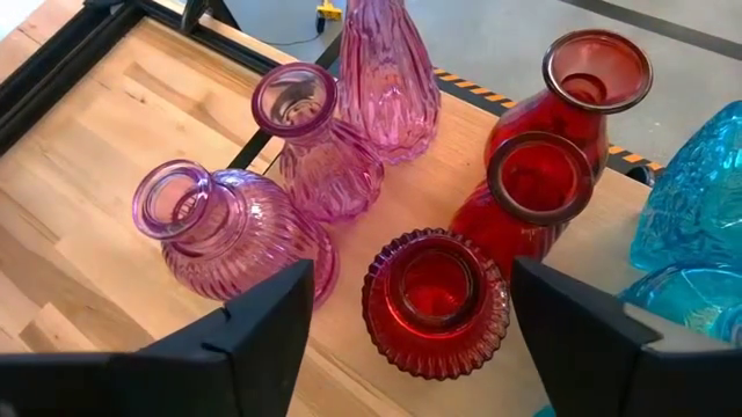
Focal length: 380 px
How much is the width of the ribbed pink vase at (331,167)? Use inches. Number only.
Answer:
1.7
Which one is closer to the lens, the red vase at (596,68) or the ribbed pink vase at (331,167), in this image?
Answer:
red vase
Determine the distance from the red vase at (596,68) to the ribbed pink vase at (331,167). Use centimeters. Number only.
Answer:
13.2
